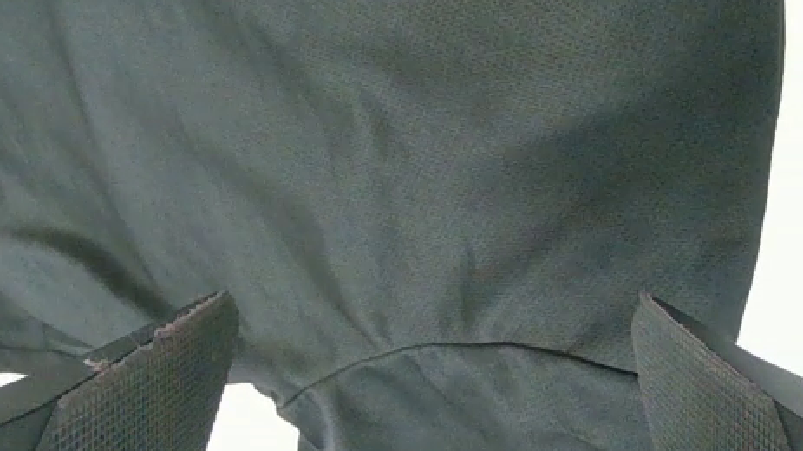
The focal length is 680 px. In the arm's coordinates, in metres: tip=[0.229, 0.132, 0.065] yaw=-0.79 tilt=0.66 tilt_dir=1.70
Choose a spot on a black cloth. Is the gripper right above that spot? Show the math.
Black cloth: pixel (418, 80)
Where the gripper would land: (535, 219)
Gap right in the image ~ -0.036 m
Gap up in the image ~ 0.033 m
Image right, in the arm's axes = (cos(yaw), sin(yaw)) = (cos(-0.79), sin(-0.79)) = (0.704, -0.710)
Image up, in the arm's axes = (-sin(yaw), cos(yaw)) = (0.710, 0.704)
Move = gap right * image right + gap up * image up = -0.036 * (0.704, -0.710) + 0.033 * (0.710, 0.704) = (-0.002, 0.049) m
New position = tip + move = (0.229, 0.132) + (-0.002, 0.049) = (0.227, 0.181) m
Distance to move = sqrt((-0.002)**2 + 0.049**2) = 0.049 m
Lined up (within 0.02 m)? 0.049 >= 0.02, so no
